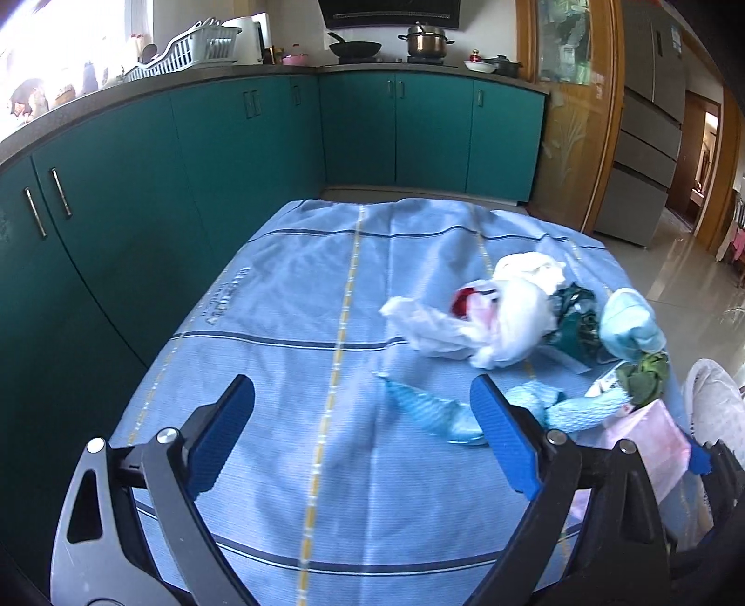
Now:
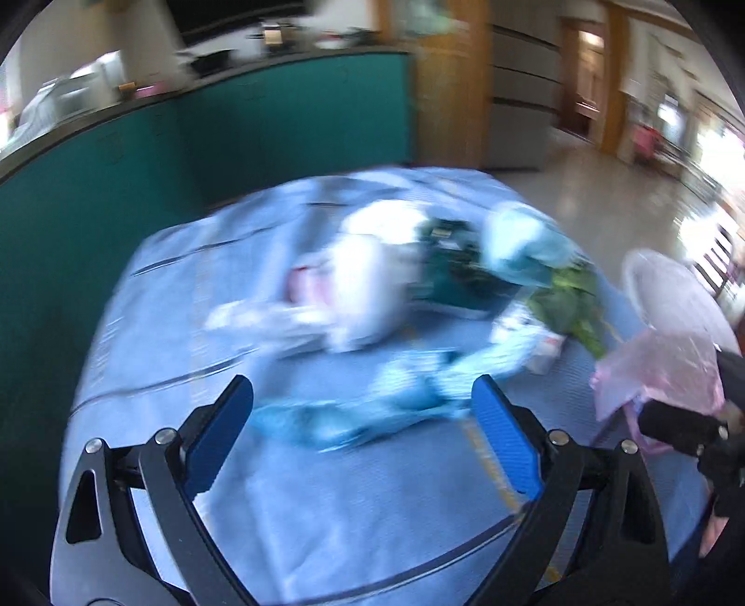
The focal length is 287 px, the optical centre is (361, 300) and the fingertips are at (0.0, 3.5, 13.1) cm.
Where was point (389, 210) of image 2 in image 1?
[539, 262]
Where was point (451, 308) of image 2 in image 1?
[567, 359]
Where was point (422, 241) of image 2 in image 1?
[558, 297]
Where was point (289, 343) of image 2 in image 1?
[441, 346]
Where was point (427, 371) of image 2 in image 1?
[546, 402]
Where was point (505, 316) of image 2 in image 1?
[600, 378]
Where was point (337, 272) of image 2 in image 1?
[503, 305]
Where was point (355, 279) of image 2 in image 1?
[519, 316]
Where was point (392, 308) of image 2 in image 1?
[530, 345]
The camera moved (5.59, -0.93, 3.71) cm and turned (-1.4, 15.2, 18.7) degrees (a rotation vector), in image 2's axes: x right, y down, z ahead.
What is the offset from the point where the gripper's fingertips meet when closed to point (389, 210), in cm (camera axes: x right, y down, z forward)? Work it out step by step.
Same point in image 1: (539, 262)
Lens distortion: too large to triangulate
Depth by eye ~ 21.5 cm
Right of the camera ~ 2.2 cm
Down from the camera ~ -7.0 cm
From the fingertips = (right, down, depth) - fingertips = (2.2, -7.0, 21.5) - (0.0, 3.5, 13.1) = (2.2, -10.5, 8.4) cm
Is that point where the fingertips would close? no
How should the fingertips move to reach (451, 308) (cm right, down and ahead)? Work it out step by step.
Same point in image 1: (567, 359)
Lens distortion: too large to triangulate
Depth by eye ~ 17.1 cm
Right of the camera ~ 5.6 cm
Down from the camera ~ 0.5 cm
From the fingertips = (right, down, depth) - fingertips = (5.6, 0.5, 17.1) - (0.0, 3.5, 13.1) = (5.6, -3.0, 4.0) cm
Is that point where the fingertips would close? no
